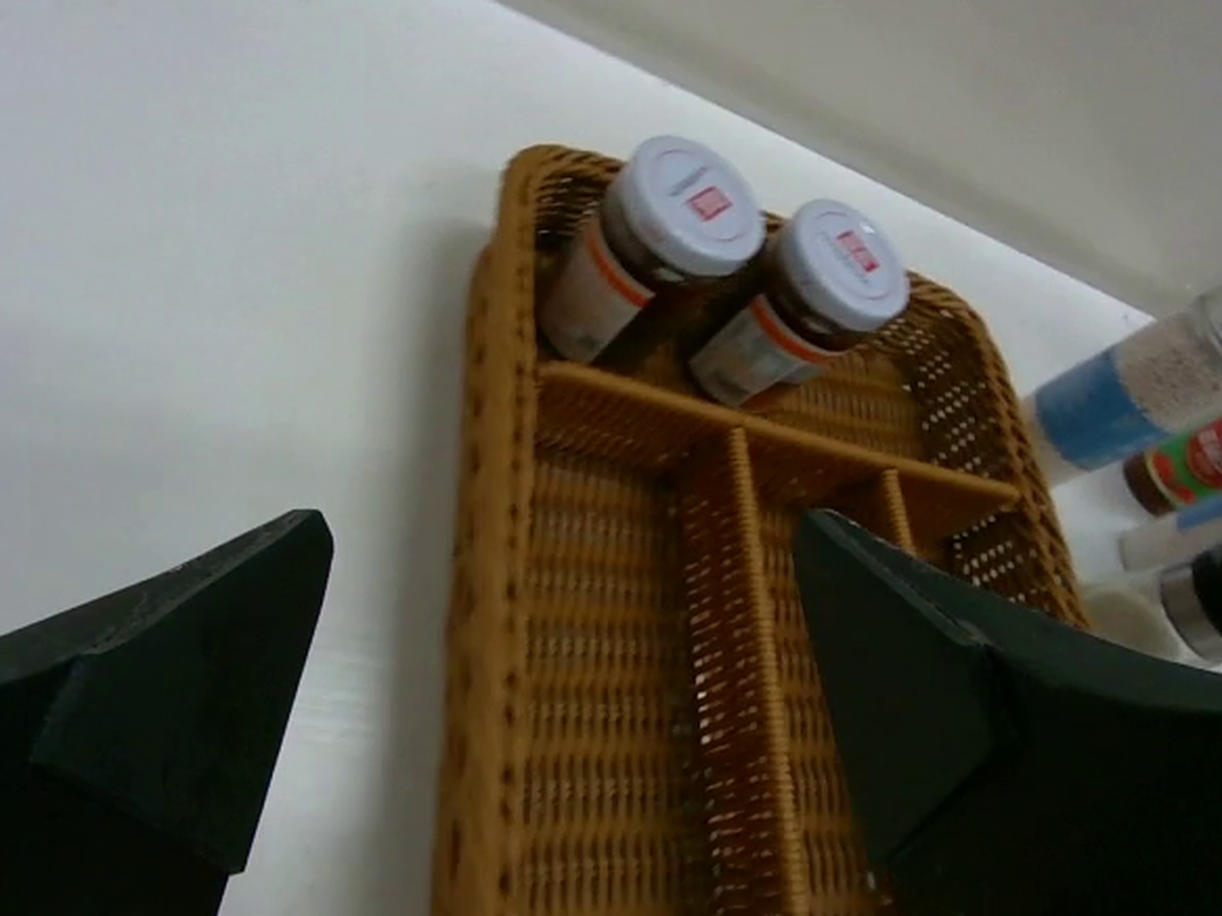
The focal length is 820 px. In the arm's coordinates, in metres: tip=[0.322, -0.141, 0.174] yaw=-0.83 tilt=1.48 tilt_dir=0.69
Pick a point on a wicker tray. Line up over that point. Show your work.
Wicker tray: at (644, 768)
Spot straight below the gripper: (341, 728)
Error right in the image ≈ 0.108 m
Error up in the image ≈ -0.004 m
Image right, in the arm's axes = (cos(yaw), sin(yaw)) = (cos(-0.83), sin(-0.83)) = (0.675, -0.738)
Image up, in the arm's axes = (-sin(yaw), cos(yaw)) = (0.738, 0.675)
Move = error right · image right + error up · image up = 0.108 · (0.675, -0.738) + (-0.004) · (0.738, 0.675) = (0.070, -0.082) m
New position = tip + move = (0.322, -0.141) + (0.070, -0.082) = (0.392, -0.223) m
Length of the move = √(0.070² + (-0.082)²) = 0.108 m
Lined up before moving (within 0.02 m)? 0.108 ≥ 0.02, so no
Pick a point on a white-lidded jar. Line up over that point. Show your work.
White-lidded jar: at (675, 227)
Spot straight below the gripper: (341, 728)
Error right in the image ≈ 0.070 m
Error up in the image ≈ 0.165 m
Image right, in the arm's axes = (cos(yaw), sin(yaw)) = (cos(-0.83), sin(-0.83)) = (0.675, -0.738)
Image up, in the arm's axes = (-sin(yaw), cos(yaw)) = (0.738, 0.675)
Move = error right · image right + error up · image up = 0.070 · (0.675, -0.738) + 0.165 · (0.738, 0.675) = (0.169, 0.060) m
New position = tip + move = (0.322, -0.141) + (0.169, 0.060) = (0.491, -0.081) m
Length of the move = √(0.169² + 0.060²) = 0.179 m
Lined up before moving (within 0.02 m)? 0.179 ≥ 0.02, so no
